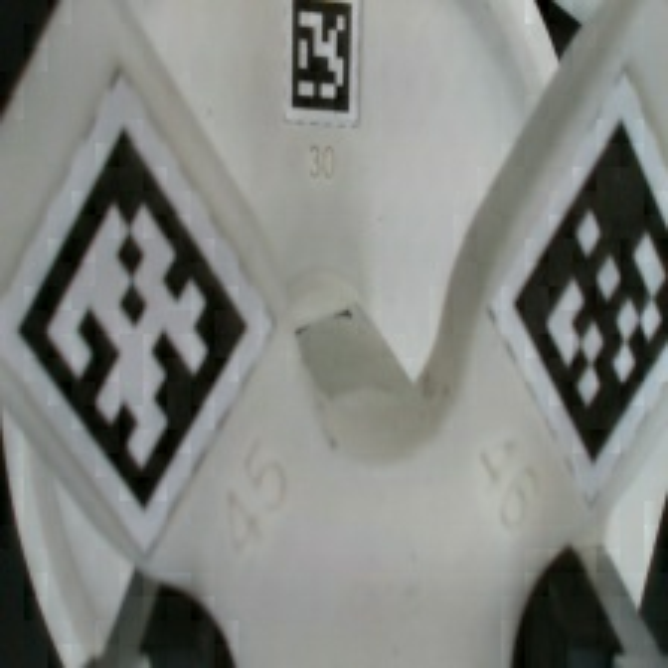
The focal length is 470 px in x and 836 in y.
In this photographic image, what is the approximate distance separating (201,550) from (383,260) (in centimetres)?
11.9

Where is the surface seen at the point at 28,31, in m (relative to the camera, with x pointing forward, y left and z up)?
(0.151, 0.100, 0.054)

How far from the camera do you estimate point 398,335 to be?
0.18 metres

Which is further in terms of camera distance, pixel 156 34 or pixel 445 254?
pixel 445 254

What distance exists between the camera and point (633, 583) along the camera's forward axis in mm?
175

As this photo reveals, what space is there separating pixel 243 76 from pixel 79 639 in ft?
0.40

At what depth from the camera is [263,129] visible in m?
0.16

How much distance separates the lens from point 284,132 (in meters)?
0.17

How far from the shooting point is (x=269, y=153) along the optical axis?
165 mm

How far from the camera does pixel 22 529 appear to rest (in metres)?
0.16

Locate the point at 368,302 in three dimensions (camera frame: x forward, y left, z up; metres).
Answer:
(0.176, -0.011, 0.005)

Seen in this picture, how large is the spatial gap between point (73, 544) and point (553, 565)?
15.8 centimetres

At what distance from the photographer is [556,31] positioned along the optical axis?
0.577 feet

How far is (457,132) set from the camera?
174 millimetres

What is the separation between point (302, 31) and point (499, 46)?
7.1 cm

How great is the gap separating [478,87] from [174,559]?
0.15 metres

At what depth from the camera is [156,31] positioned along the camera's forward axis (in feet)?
0.51

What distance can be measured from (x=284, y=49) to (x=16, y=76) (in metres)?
0.09

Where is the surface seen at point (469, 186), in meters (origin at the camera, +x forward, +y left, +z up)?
(0.177, -0.049, 0.030)
